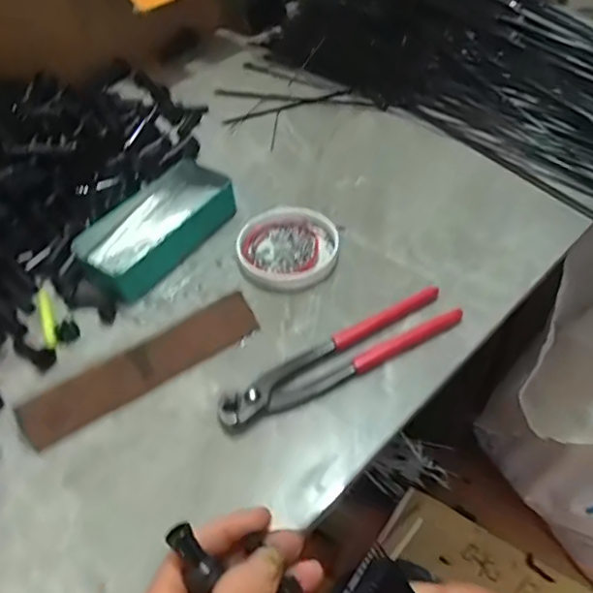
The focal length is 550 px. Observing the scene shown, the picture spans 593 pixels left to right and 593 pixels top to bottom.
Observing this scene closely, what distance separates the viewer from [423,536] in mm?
1075

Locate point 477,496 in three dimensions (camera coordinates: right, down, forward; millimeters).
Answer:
(367, 406, 1118)

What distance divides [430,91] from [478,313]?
35.3 cm

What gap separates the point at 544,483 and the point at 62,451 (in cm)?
90.4

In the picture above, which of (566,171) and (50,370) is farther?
(566,171)

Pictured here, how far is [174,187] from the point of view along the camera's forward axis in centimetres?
54.9

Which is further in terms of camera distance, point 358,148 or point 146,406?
point 358,148

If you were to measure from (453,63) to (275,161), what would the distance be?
0.260 m

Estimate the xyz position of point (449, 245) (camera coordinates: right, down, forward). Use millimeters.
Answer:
(139, -46, 501)

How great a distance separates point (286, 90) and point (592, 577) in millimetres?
1024

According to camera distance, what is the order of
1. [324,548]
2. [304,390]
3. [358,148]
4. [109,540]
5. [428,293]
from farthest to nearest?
[324,548] → [358,148] → [428,293] → [304,390] → [109,540]

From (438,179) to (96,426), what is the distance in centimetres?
39.6

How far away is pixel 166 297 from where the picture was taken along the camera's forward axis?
47.9 centimetres

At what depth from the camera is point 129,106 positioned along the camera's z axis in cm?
68.5

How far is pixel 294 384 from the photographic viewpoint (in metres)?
0.401

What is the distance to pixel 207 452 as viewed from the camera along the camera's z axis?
0.374 m

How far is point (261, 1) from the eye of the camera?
0.867 meters

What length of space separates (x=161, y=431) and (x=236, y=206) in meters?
0.255

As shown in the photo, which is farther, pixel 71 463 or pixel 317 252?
pixel 317 252

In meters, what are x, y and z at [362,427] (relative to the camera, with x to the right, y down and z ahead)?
(0.046, 0.091, 0.384)

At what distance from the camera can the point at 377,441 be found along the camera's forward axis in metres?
0.379

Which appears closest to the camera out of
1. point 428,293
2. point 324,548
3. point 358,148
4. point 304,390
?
point 304,390

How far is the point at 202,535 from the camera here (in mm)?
286
